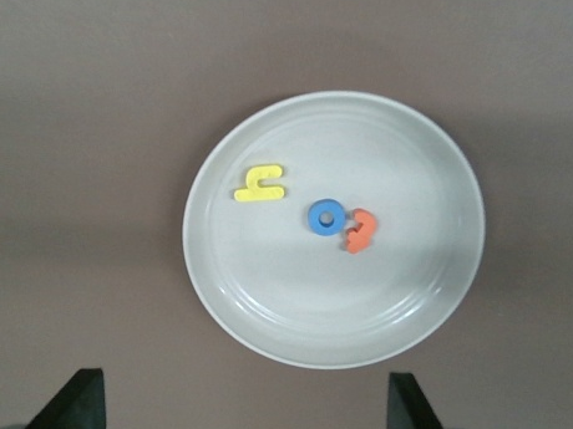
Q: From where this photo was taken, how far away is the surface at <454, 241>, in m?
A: 0.328 m
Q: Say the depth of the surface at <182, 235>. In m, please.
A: 0.319 m
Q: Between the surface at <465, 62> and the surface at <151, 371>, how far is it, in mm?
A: 324 mm
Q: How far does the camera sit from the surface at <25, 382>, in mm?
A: 392 mm
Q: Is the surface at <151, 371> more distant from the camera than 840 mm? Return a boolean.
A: false
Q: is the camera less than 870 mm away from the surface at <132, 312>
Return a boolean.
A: true
